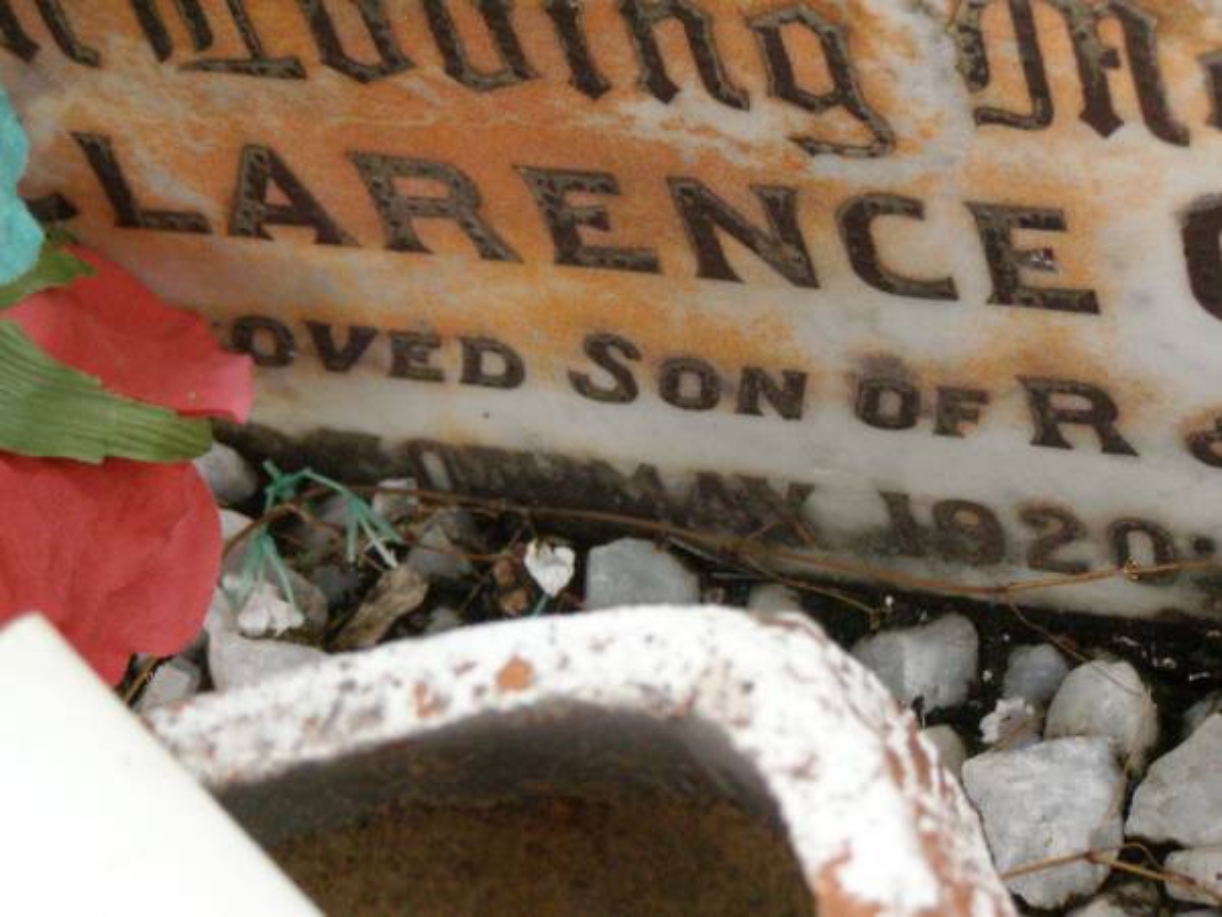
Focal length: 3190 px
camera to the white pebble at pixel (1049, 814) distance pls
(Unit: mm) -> 643
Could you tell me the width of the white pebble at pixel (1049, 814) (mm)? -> 33
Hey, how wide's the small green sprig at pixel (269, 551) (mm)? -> 36
